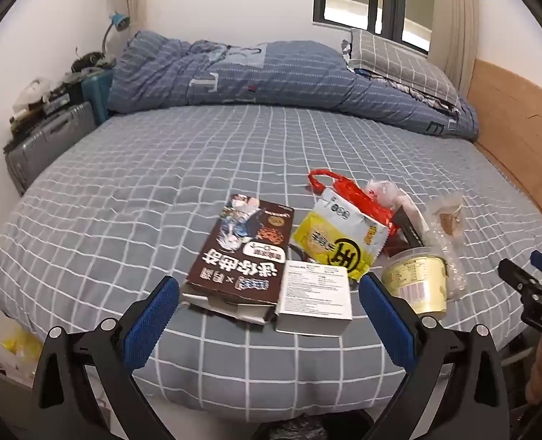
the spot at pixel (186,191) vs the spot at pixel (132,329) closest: spot at pixel (132,329)
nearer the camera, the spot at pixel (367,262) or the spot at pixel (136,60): spot at pixel (367,262)
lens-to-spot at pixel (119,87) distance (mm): 648
